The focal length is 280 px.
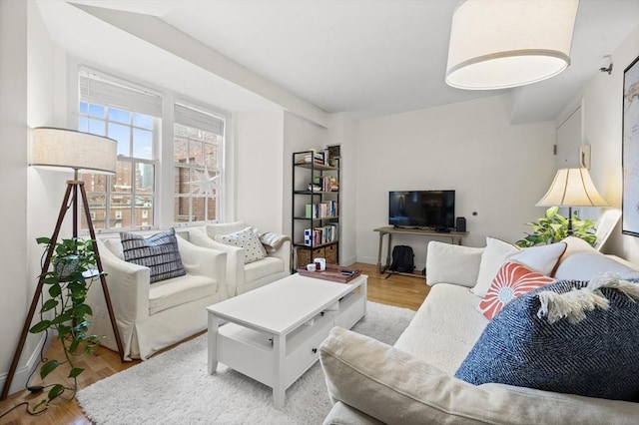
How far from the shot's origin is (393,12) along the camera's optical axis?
2119mm

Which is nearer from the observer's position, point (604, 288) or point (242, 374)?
point (604, 288)

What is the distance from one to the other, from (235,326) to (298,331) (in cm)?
40

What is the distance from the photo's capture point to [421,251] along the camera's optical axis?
4289 millimetres

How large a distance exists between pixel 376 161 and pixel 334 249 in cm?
169

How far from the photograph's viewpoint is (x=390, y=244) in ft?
14.8

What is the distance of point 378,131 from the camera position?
4.71m

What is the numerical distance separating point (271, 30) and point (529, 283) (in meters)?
2.58

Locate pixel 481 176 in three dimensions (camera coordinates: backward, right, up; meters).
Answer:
(-3.98, 2.32, 0.52)

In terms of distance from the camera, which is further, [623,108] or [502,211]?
[502,211]

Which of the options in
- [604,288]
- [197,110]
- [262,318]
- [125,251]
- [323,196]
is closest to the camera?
[604,288]

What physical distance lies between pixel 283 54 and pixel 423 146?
2603 mm

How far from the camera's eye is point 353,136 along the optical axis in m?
4.81

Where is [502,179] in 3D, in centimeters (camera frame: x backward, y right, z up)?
(-386, 254, 46)

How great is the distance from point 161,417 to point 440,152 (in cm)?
433

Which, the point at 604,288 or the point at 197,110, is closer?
the point at 604,288

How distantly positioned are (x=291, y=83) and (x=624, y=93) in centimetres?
296

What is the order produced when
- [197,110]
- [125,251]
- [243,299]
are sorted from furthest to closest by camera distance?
[197,110] → [125,251] → [243,299]

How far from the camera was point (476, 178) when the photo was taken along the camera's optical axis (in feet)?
13.1

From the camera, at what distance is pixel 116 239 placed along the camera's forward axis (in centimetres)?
235

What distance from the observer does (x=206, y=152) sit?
3.60 meters

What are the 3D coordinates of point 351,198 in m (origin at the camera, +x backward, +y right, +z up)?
(-4.77, 0.56, 0.25)

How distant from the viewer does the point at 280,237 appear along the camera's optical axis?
133 inches
